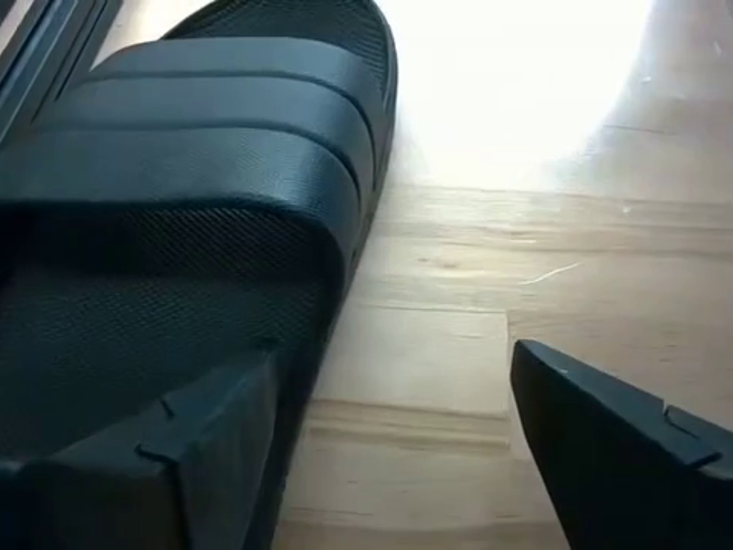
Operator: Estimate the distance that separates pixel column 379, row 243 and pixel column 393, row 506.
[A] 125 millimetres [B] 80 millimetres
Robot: B
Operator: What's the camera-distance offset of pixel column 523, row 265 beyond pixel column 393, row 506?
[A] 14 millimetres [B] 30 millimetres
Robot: B
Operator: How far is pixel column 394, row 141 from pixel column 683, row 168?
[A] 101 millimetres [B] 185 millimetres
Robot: A
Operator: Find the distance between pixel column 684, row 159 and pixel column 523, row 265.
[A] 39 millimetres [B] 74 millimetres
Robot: B
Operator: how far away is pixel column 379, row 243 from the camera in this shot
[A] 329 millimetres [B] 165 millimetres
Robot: B
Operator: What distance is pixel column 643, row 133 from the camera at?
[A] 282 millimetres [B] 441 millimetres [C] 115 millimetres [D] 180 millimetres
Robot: D
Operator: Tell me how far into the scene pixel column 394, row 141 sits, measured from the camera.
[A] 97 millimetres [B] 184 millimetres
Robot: B
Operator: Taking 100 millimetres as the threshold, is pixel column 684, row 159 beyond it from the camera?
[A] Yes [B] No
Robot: A
